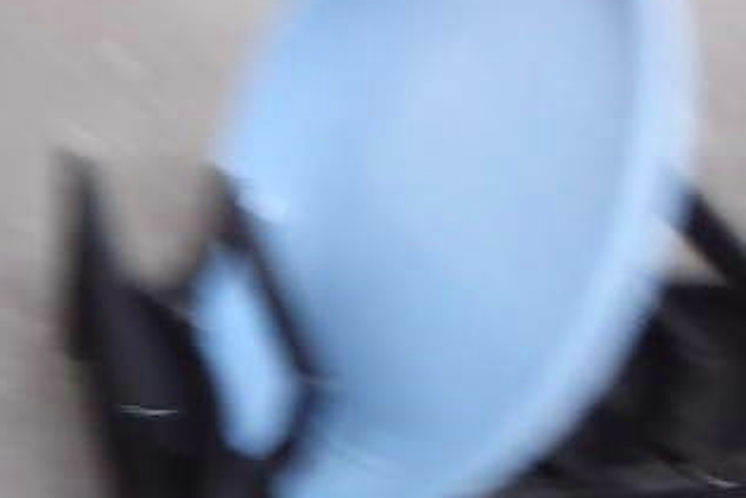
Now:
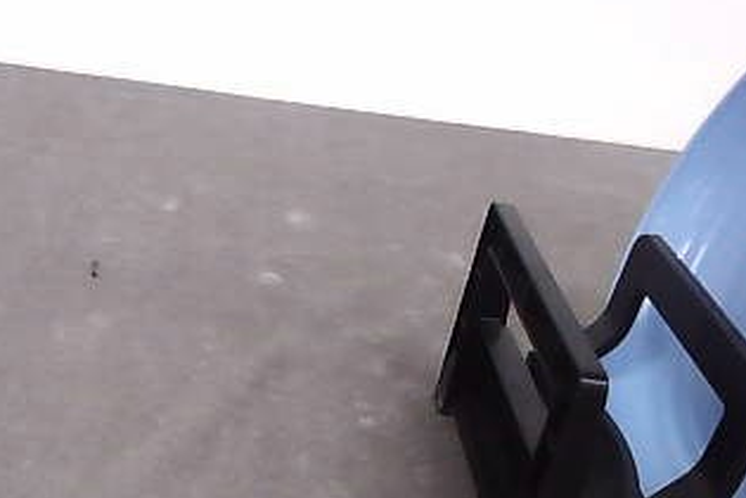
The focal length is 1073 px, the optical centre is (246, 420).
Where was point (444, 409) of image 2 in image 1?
[74, 353]
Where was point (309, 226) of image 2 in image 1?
out of view
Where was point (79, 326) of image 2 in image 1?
out of view
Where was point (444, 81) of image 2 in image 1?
out of view
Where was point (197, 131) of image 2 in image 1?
out of view
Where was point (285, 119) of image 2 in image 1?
out of view
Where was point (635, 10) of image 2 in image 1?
out of view
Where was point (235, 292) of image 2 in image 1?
out of view
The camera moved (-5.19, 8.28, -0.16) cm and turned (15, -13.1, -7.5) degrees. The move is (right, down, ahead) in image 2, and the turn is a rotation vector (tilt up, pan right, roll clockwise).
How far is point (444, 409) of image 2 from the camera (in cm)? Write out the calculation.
Match in image 1: (74, 353)
Lens distortion: small
With the camera's turn undone = (74, 353) rotated by (-15, 13.1, 7.5) degrees = (312, 631)
Disparity in y = 631 - 409 = 222 px
Pixels from centre = 631 - 420 = 211 px
Depth = (focal length · move down - pixels from centre · move ahead) / disparity = (1073 · 8.28 - 211 · (-0.16)) / 222 = (8884.44 - (-33.76)) / 222 = 8918.2 / 222 = 40.2 cm
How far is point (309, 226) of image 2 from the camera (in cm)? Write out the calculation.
Match in image 1: out of view, so can't triangulate
Estimated depth ≈ 54.3 cm
